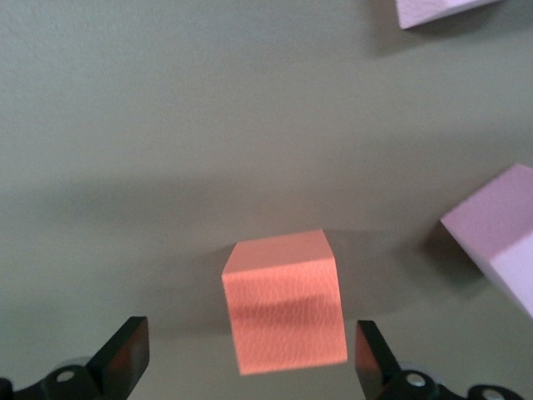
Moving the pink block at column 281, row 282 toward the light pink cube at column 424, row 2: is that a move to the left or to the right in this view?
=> Right
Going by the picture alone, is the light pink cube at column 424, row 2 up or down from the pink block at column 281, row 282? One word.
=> Up
